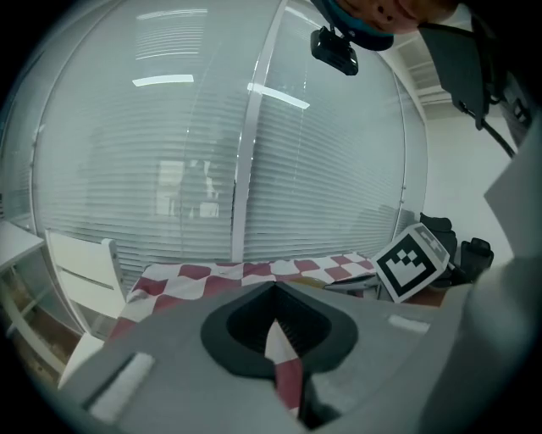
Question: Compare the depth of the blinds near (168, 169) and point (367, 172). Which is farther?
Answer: point (367, 172)

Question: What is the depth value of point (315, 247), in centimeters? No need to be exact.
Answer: 47 cm

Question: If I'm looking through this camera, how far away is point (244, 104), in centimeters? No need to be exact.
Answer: 28 cm

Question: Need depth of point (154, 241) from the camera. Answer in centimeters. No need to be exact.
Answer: 28 cm

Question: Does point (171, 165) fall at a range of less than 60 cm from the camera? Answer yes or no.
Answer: yes

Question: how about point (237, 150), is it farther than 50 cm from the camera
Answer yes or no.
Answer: no

